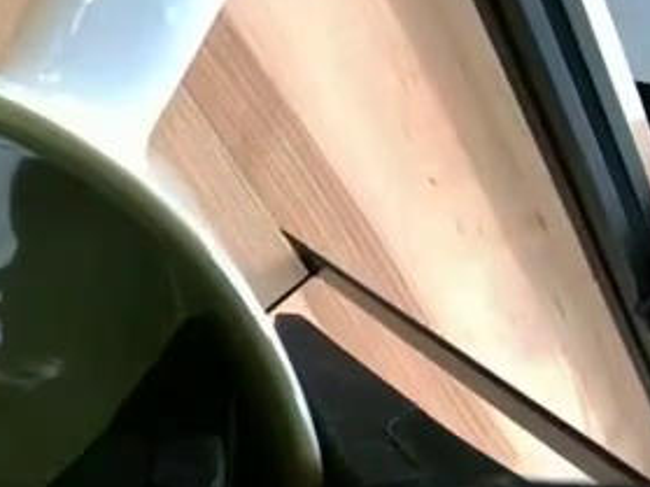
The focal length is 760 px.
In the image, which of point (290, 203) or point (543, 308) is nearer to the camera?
point (290, 203)

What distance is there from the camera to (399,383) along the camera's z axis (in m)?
0.282

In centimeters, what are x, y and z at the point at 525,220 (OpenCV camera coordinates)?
(6.9, -0.9, 29.0)

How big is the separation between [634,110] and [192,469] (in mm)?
253

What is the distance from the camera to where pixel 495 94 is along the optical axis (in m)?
0.267

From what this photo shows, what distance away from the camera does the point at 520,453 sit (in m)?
0.322

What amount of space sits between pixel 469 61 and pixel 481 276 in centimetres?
7.7

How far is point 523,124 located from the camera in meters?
0.277

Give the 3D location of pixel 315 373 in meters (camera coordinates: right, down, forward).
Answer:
(-0.001, 0.015, 0.087)

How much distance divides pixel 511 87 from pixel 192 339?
20.1 cm

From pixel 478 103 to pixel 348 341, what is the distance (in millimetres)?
90

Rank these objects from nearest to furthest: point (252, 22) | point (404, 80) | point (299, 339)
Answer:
point (299, 339), point (252, 22), point (404, 80)

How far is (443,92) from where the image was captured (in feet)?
0.839

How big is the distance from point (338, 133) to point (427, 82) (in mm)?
35

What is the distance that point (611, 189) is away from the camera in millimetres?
284

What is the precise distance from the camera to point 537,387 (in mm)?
318

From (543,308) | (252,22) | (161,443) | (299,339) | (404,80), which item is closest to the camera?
(161,443)

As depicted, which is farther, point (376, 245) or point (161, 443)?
point (376, 245)

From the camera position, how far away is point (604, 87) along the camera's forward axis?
0.877 ft

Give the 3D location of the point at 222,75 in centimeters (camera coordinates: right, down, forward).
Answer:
(-3.0, -4.8, 21.5)

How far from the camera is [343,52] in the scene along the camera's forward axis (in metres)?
0.233

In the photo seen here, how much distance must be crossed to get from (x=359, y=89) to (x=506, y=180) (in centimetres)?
7.0
